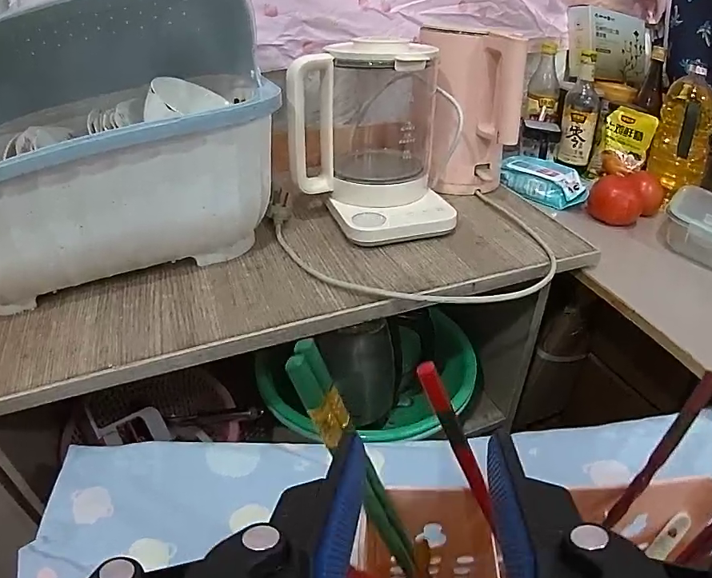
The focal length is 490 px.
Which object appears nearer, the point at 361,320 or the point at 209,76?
the point at 361,320

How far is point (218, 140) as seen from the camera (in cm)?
43.7

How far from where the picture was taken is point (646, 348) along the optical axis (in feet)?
2.001

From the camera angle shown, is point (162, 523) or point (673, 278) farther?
point (673, 278)

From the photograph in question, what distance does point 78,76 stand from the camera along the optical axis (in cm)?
54.6

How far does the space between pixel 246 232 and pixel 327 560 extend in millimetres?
484

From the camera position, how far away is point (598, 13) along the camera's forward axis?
33.09 inches

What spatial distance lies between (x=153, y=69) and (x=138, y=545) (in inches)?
21.95

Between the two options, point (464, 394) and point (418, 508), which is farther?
point (464, 394)

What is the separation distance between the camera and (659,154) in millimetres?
726

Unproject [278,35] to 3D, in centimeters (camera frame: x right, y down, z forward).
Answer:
(-12.3, -37.0, 65.0)

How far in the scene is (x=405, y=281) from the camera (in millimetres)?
507

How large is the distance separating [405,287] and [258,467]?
229 mm

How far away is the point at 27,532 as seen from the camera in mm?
507

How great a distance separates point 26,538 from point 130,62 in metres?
0.651

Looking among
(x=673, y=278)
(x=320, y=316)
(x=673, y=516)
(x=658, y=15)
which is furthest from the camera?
(x=658, y=15)

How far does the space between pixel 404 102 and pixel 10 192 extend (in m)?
0.429

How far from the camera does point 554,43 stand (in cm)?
84.0

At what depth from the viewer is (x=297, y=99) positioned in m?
0.525

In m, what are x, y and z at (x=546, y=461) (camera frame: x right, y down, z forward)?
(0.163, 0.150, 0.385)

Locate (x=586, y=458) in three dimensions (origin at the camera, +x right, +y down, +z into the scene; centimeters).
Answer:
(20.1, 15.0, 38.2)

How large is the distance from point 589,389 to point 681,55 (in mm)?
823

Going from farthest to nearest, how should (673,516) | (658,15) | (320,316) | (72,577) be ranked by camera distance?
(658,15) > (320,316) > (72,577) > (673,516)
